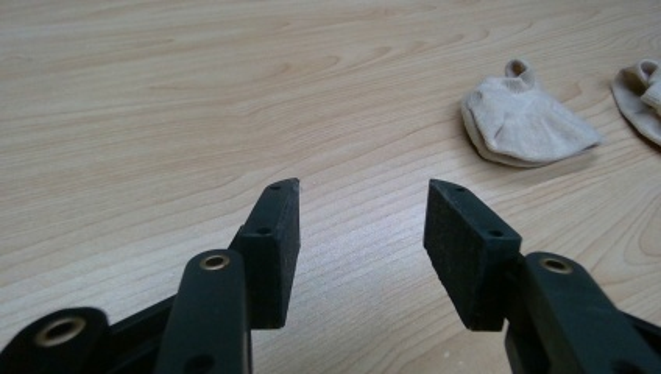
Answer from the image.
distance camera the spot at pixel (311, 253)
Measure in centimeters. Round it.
Around 17 centimeters

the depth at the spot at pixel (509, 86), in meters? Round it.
Around 0.23 meters

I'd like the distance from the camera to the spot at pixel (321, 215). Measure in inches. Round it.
Around 7 inches

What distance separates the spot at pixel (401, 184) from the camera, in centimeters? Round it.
Around 20 centimeters

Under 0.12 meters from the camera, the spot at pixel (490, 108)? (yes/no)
No

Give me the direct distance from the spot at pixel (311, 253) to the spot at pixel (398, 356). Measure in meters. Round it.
Around 0.06 meters

